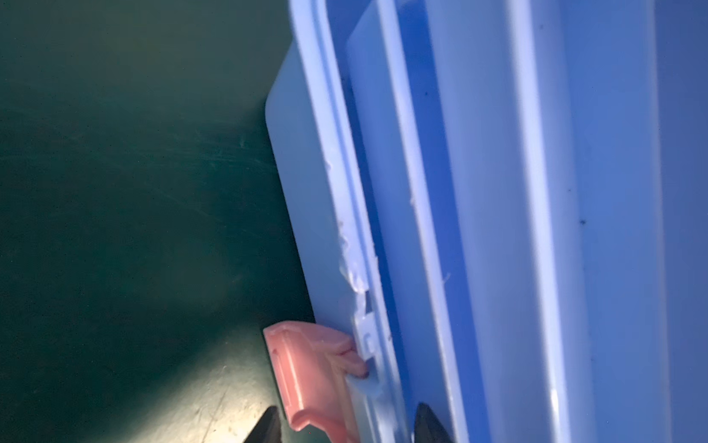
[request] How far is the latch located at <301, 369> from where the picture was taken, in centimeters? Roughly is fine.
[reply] 11 cm
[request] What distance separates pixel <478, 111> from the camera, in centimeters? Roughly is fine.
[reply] 7 cm
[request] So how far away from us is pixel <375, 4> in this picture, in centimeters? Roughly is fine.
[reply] 7 cm
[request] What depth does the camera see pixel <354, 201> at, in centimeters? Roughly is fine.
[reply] 7 cm
